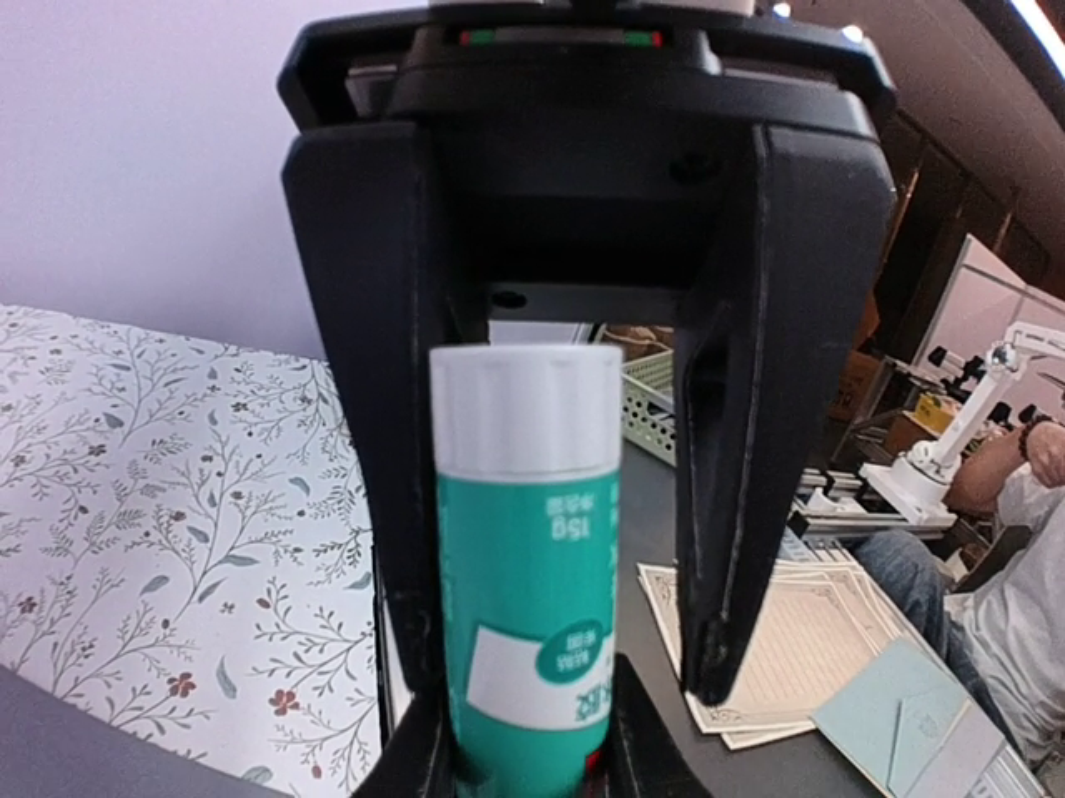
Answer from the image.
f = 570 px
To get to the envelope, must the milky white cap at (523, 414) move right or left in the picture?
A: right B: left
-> A
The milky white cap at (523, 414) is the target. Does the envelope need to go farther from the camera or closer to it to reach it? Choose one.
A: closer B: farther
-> A
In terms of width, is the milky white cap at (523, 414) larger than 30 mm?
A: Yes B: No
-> B
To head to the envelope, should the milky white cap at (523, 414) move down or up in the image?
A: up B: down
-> B
